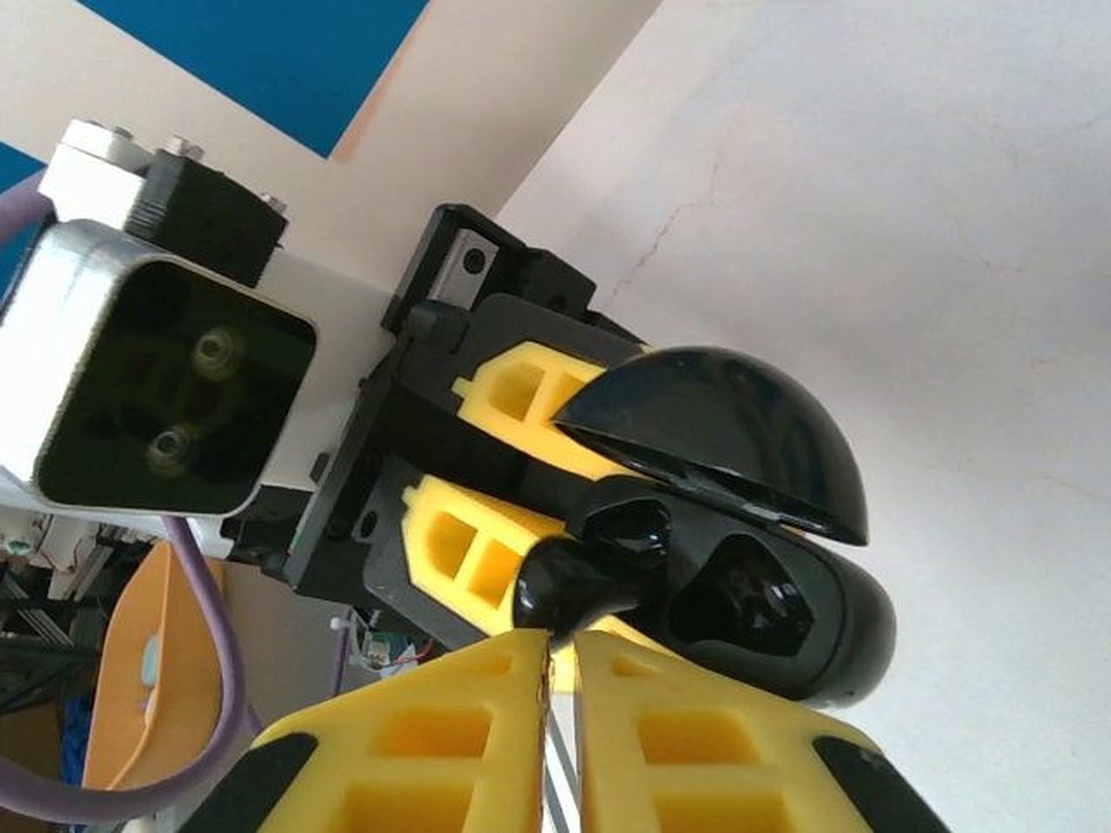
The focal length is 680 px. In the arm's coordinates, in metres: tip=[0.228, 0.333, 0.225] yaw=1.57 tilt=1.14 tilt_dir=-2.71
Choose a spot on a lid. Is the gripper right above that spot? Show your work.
Lid: pixel (707, 420)
Spot straight below the gripper: (986, 740)
Offset right in the image ≈ 0.027 m, after correcting for the viewing angle (in raw pixels, the point is left of the landing spot)
Offset up in the image ≈ 0.028 m
Image right, in the arm's axes = (cos(yaw), sin(yaw)) = (cos(1.57), sin(1.57)) = (0.001, 1.000)
Image up, in the arm's axes = (-sin(yaw), cos(yaw)) = (-1.000, 0.001)
Move = offset right × image right + offset up × image up = 0.027 × (0.001, 1.000) + 0.028 × (-1.000, 0.001) = (-0.028, 0.027) m
New position = tip + move = (0.228, 0.333) + (-0.028, 0.027) = (0.200, 0.360) m
Length of the move = √((-0.028)² + 0.027²) = 0.039 m
Lined up (within 0.02 m)? 0.039 ≥ 0.02, so no
